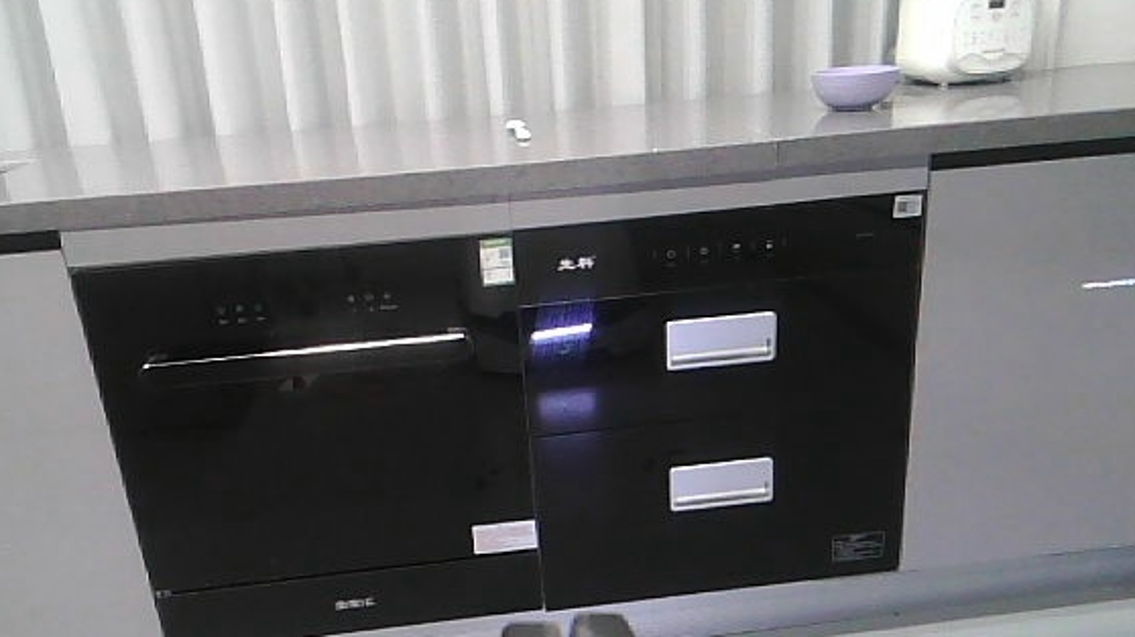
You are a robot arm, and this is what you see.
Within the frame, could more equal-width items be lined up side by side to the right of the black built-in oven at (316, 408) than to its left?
yes
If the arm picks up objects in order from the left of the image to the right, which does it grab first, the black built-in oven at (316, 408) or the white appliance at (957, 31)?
the black built-in oven
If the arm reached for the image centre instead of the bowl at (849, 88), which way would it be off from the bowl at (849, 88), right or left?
left
